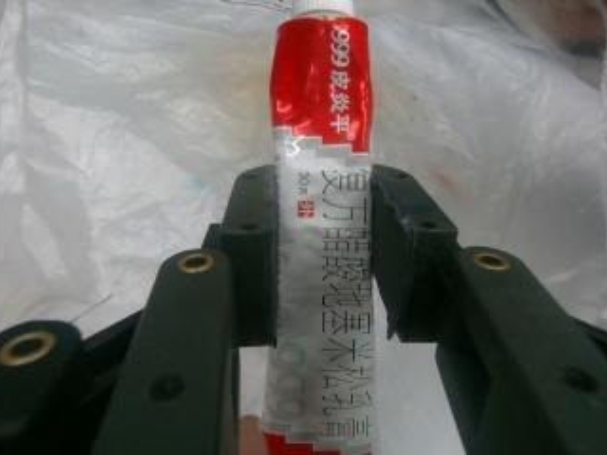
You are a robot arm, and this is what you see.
[INFO] the point at (x=507, y=313) camera depth: 6.3 cm.
[INFO] farther of the point at (x=167, y=383) and the red-and-white tube at pixel (x=321, y=171): The red-and-white tube at pixel (x=321, y=171).
[INFO] straight-line distance the point at (x=397, y=97) to the red-and-white tube at pixel (x=321, y=171): 23.8 cm.
[INFO] the point at (x=84, y=376) depth: 6.1 cm.
[INFO] real distance the point at (x=480, y=400) to the point at (x=167, y=383): 4.9 cm.
